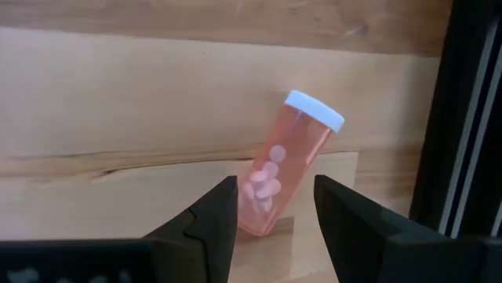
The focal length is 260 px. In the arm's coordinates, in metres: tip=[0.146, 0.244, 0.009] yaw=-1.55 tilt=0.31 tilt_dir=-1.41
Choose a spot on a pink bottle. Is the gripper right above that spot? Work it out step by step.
Pink bottle: at (284, 170)
Spot straight below the gripper: (270, 173)
Gap right in the image: about 0.006 m
Gap up in the image: about 0.001 m
Image right, in the arm's axes = (cos(yaw), sin(yaw)) = (cos(-1.55), sin(-1.55)) = (0.021, -1.000)
Image up, in the arm's axes = (-sin(yaw), cos(yaw)) = (1.000, 0.021)
Move = gap right * image right + gap up * image up = 0.006 * (0.021, -1.000) + 0.001 * (1.000, 0.021) = (0.001, -0.006) m
Goal = tip + move = (0.146, 0.244) + (0.001, -0.006) = (0.147, 0.238) m
Distance to move = sqrt(0.001^2 + (-0.006)^2) = 0.006 m
Lined up (within 0.02 m)? 0.006 < 0.02, so yes
